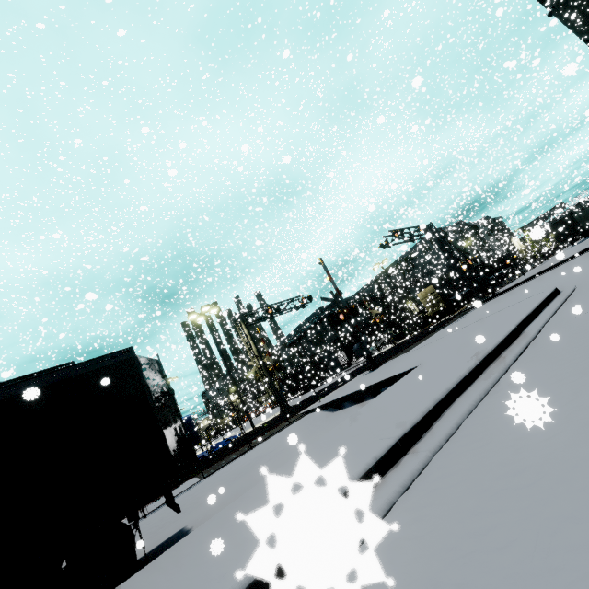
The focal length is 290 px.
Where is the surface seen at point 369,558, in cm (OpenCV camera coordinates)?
(5, 18, 20)

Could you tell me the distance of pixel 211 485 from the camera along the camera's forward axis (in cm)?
983

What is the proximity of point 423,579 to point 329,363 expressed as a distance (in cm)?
5131

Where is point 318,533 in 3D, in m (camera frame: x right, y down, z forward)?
(0.02, 0.17, 0.20)

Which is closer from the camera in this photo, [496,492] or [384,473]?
[496,492]

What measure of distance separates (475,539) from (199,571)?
9.00 feet

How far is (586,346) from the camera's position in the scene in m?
4.16

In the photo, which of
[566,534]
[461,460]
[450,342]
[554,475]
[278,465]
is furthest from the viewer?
[450,342]

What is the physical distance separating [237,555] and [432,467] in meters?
2.17

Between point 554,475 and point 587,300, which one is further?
point 587,300

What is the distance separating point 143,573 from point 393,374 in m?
8.37

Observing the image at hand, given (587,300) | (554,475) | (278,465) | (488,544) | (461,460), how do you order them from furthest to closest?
(278,465)
(587,300)
(461,460)
(554,475)
(488,544)

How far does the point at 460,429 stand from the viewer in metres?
3.71

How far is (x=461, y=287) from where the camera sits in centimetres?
3912

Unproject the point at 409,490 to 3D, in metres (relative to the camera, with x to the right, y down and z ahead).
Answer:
(1.16, 1.98, 2.97)

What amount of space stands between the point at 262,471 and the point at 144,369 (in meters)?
7.20

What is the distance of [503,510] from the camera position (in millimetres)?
2074

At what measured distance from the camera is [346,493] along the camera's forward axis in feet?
10.2

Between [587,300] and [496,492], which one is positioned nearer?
[496,492]

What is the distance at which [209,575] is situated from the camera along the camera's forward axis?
2854 millimetres

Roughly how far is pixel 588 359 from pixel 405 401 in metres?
2.65

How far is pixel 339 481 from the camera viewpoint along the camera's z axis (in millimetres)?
217

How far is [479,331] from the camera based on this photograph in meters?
9.00
